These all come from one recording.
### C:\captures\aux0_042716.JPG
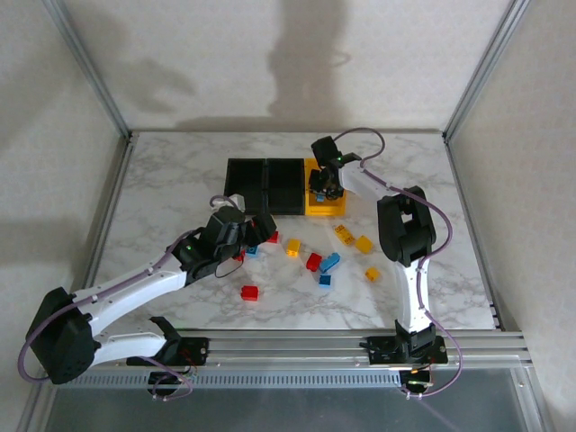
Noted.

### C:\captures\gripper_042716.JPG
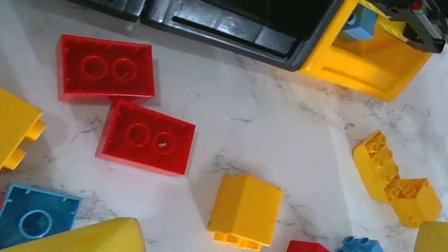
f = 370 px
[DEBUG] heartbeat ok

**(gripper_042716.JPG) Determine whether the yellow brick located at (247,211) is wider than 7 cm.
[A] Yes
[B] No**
B

